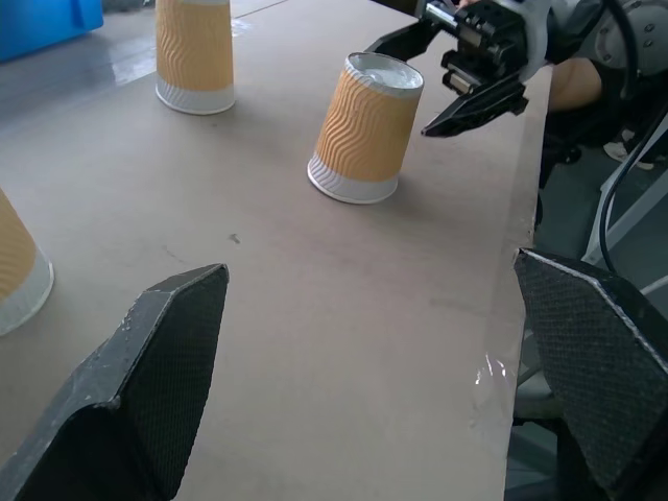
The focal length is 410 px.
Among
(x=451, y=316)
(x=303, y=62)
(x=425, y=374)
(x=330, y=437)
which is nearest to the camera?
(x=330, y=437)

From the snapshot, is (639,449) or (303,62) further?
(303,62)

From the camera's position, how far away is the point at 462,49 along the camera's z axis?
292 millimetres

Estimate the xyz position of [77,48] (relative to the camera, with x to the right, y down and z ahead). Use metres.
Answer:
(-0.232, -0.183, 0.369)

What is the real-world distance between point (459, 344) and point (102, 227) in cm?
20.9

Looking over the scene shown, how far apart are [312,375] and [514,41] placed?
0.804 ft

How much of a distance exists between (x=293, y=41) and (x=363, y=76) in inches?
10.74

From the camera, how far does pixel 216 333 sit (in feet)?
0.300

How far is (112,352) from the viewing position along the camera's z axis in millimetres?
63

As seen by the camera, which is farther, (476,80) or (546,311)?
(476,80)

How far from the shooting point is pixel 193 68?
12.40 inches

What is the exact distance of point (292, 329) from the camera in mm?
211

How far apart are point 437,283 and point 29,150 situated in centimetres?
27.3

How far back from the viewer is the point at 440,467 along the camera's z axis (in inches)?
6.97

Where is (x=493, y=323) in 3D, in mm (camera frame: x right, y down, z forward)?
(94, 43, 244)

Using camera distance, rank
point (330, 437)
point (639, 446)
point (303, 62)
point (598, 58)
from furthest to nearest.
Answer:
point (303, 62) > point (598, 58) > point (330, 437) > point (639, 446)

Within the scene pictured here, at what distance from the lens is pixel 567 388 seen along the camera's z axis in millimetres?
79

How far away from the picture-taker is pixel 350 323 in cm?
22.2

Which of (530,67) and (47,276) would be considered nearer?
(47,276)

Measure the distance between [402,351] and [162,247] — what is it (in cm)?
14.2

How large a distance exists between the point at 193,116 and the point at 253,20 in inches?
9.16

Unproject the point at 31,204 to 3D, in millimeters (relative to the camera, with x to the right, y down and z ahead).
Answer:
(-171, -26, 230)

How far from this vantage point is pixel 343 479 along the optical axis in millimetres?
165
